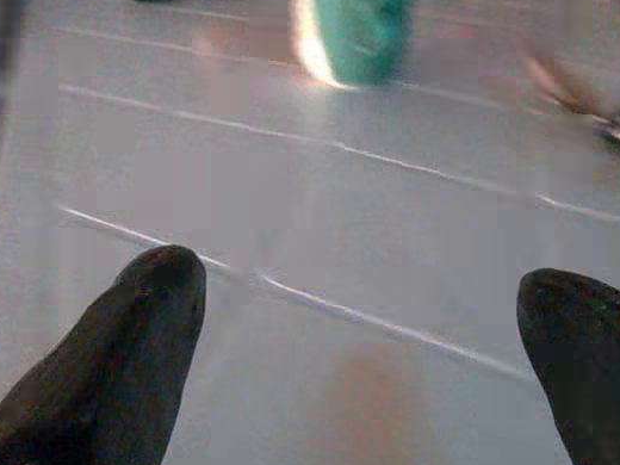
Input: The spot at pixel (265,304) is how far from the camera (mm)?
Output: 167 mm.
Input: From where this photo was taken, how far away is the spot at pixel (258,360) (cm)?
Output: 14.8 cm.
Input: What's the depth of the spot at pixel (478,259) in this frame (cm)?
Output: 18.4 cm.
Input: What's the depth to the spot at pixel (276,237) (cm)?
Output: 19.6 cm.
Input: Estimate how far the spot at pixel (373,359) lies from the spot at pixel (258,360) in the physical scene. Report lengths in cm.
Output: 3.5 cm.
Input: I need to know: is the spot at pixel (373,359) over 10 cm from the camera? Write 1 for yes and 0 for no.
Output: 1
